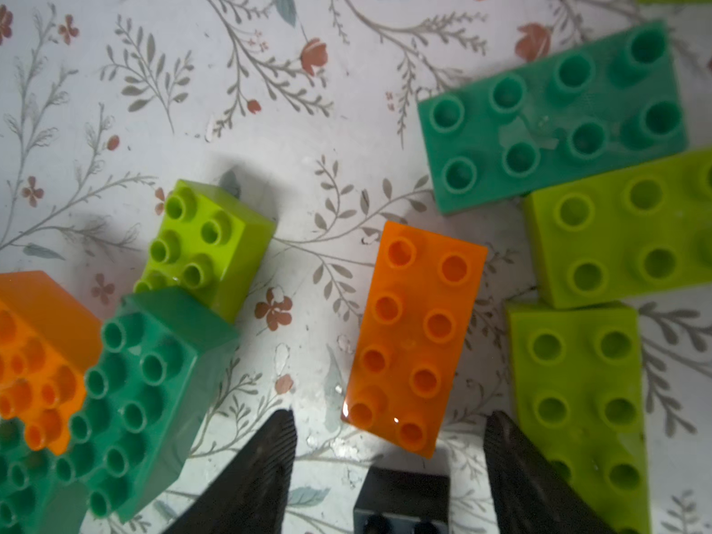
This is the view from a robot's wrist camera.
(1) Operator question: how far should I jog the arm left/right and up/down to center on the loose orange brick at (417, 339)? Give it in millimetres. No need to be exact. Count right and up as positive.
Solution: +8, +26
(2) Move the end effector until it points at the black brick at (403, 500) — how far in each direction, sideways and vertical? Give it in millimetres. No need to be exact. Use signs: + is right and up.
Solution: +4, -27
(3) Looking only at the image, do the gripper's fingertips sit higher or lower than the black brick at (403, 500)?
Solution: higher
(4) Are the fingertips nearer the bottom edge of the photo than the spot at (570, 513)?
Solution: no
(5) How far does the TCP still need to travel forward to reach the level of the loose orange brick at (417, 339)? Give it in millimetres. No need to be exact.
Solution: 9
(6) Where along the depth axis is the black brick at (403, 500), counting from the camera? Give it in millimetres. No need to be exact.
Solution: 103
